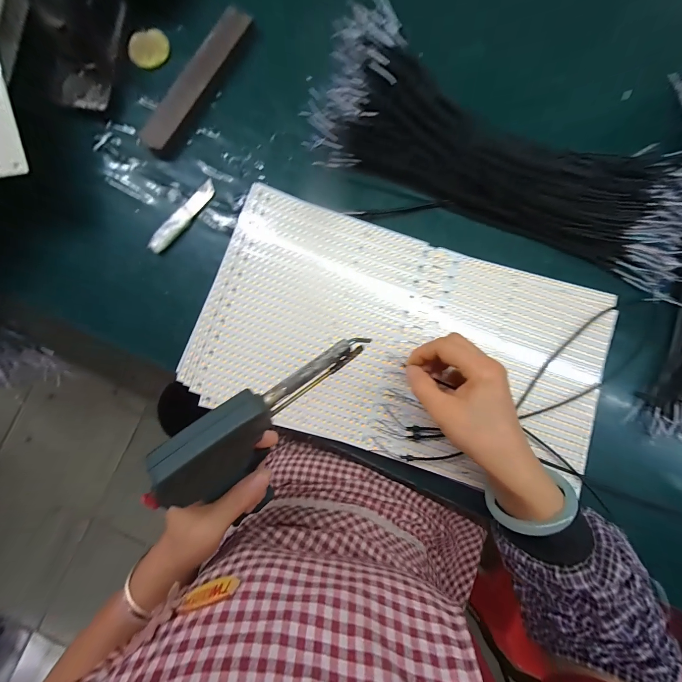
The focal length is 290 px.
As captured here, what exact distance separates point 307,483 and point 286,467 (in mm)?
34

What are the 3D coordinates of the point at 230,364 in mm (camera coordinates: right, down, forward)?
(-120, 25, 316)

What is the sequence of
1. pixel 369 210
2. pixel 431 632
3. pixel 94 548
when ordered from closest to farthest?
pixel 431 632 → pixel 369 210 → pixel 94 548

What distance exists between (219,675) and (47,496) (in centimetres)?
155.6

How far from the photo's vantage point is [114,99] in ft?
1.164

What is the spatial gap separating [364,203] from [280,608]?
378 mm

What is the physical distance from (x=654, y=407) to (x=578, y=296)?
0.545 ft

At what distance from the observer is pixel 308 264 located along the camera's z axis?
32.3 centimetres

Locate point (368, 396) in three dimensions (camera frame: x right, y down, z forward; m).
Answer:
(0.030, 0.061, 0.317)

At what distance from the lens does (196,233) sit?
0.354 m

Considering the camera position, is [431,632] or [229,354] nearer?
[431,632]

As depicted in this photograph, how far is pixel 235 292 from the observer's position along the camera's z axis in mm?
317

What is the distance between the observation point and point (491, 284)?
0.328 m

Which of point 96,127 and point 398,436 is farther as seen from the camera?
point 96,127

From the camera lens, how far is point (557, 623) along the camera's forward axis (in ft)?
0.803

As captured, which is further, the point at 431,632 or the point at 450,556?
the point at 450,556

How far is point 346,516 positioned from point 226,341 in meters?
0.239

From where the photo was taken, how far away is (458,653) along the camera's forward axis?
0.564 ft

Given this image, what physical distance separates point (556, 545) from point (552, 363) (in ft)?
0.577

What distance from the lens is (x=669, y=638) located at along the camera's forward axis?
0.233 metres

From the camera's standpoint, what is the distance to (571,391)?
1.043ft

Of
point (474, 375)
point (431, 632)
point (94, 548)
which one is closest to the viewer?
point (431, 632)

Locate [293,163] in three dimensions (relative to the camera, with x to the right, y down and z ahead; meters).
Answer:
(-0.058, -0.218, 0.357)
